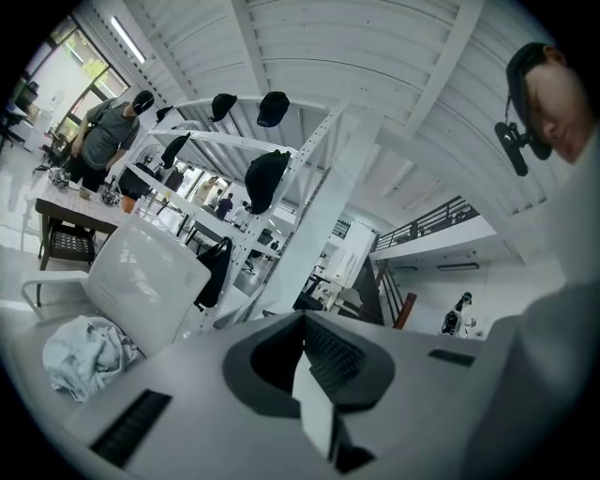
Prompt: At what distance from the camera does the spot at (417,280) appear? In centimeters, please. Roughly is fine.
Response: It's 350 centimeters away.

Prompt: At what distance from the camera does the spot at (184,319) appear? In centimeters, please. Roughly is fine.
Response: It's 30 centimeters away.

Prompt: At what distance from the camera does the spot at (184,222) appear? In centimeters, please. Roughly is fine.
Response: It's 191 centimeters away.

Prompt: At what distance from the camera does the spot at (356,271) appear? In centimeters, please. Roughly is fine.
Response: It's 272 centimeters away.

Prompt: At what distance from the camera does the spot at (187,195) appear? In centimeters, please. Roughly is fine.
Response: It's 430 centimeters away.

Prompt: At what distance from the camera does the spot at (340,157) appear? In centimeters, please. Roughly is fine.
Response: It's 104 centimeters away.

